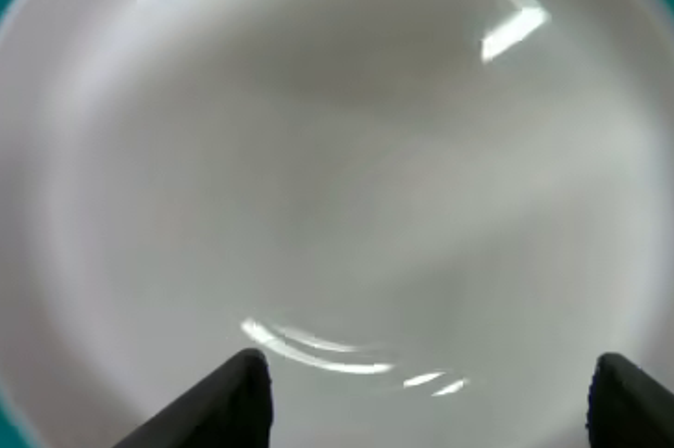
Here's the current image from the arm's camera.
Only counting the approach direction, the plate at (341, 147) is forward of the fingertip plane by 7.4 cm.
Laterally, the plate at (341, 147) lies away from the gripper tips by 2.3 cm to the left.
